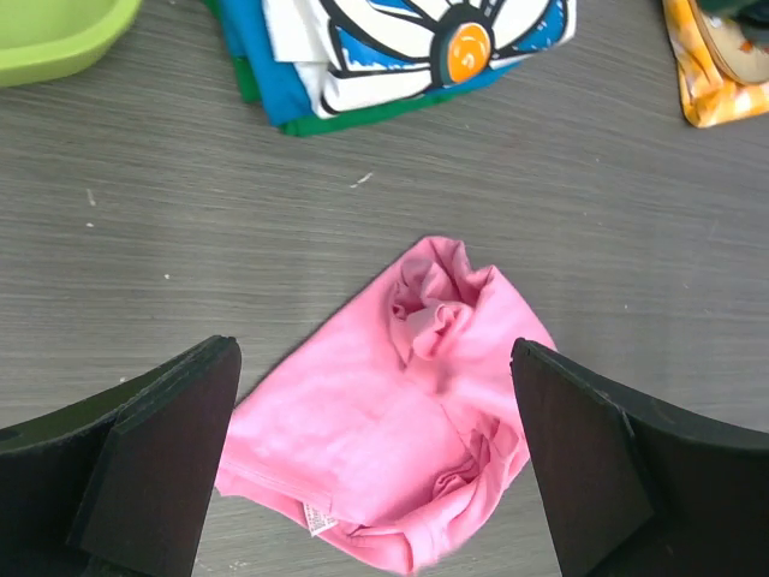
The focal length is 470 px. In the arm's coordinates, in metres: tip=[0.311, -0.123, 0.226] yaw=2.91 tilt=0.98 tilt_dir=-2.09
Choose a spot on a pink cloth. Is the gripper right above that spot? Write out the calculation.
Pink cloth: pixel (386, 426)
Where the gripper would land: (263, 329)
Gap right in the image ≈ 0.096 m
Gap up in the image ≈ -0.078 m
Image right, in the arm's axes = (cos(yaw), sin(yaw)) = (cos(2.91), sin(2.91)) = (-0.973, 0.230)
Image up, in the arm's axes = (-sin(yaw), cos(yaw)) = (-0.230, -0.973)
Move = gap right × image right + gap up × image up = 0.096 × (-0.973, 0.230) + (-0.078) × (-0.230, -0.973) = (-0.075, 0.098) m
New position = tip + move = (0.311, -0.123) + (-0.075, 0.098) = (0.236, -0.025) m
Distance to move = √((-0.075)² + 0.098²) = 0.123 m
Lined up (within 0.02 m)? 0.123 ≥ 0.02, so no
